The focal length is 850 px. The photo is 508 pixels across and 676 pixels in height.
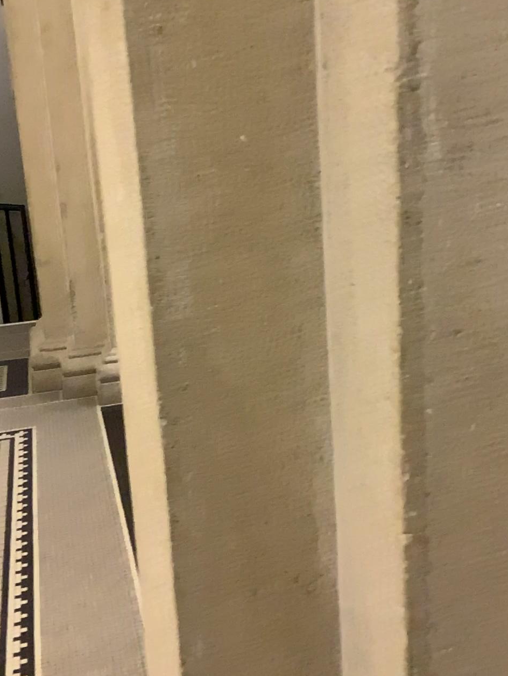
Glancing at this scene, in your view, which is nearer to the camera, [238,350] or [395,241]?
[395,241]

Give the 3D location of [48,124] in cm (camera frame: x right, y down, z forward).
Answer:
(-108, -112, 445)

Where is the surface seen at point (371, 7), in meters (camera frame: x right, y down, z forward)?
(0.10, -0.27, 0.68)

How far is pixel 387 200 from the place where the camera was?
71 centimetres

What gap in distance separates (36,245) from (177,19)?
413cm

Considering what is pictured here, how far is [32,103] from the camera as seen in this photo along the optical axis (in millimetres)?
4447

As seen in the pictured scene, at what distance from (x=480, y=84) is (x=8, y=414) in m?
4.06

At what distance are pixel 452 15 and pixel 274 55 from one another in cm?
20

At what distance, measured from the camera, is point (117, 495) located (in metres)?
3.48

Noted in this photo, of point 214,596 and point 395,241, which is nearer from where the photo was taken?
point 395,241

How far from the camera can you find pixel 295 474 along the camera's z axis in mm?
934

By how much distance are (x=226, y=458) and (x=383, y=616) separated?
0.72ft

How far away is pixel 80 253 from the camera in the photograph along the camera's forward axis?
459cm

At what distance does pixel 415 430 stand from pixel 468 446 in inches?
2.2

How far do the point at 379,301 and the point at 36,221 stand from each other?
4193 mm

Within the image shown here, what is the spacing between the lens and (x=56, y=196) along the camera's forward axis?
15.0ft

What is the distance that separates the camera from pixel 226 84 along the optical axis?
2.62 ft

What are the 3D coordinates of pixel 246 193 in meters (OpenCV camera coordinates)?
(-0.01, -0.14, 0.83)

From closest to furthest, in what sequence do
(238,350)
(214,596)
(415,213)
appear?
1. (415,213)
2. (238,350)
3. (214,596)

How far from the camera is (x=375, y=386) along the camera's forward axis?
797 millimetres

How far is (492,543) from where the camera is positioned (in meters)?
0.80

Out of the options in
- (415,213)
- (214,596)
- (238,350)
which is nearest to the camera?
(415,213)

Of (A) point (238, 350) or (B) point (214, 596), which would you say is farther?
(B) point (214, 596)
